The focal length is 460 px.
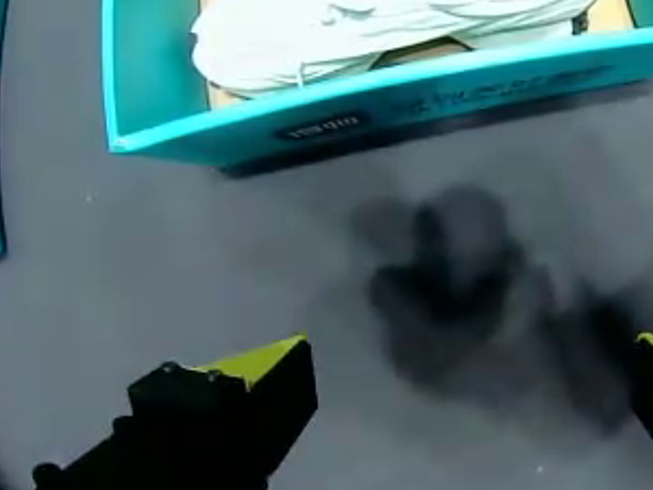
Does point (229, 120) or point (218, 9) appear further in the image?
point (218, 9)

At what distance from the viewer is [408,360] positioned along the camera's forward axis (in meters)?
0.347

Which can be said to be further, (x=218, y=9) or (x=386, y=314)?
(x=386, y=314)

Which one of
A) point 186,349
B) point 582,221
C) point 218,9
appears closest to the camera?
point 218,9

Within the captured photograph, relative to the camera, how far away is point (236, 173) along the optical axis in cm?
35.9

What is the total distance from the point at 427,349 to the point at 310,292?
0.325 feet

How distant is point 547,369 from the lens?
1.071 feet

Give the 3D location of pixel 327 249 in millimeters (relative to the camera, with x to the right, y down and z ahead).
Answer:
(1, 3, 351)

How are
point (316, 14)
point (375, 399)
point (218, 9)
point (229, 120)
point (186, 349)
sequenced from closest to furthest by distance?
point (229, 120)
point (316, 14)
point (218, 9)
point (375, 399)
point (186, 349)

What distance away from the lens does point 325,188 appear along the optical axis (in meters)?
0.346

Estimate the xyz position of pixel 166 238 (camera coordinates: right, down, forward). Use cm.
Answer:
(-13.8, -0.2, 37.9)

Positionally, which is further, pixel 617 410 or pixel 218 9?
pixel 617 410

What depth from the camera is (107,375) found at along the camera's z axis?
41.0 centimetres

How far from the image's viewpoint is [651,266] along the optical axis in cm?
30.0

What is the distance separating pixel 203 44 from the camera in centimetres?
28.8

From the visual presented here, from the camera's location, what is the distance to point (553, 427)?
0.330 meters

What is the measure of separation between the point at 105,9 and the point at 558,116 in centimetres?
32.2

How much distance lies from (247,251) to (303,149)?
9.1 centimetres

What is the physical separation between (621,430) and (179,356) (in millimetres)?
386

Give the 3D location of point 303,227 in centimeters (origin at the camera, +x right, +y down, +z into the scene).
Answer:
(-1.8, -1.3, 35.3)

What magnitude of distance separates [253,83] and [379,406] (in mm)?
256

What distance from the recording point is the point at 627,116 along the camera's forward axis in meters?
0.292

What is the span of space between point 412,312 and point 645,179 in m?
0.213
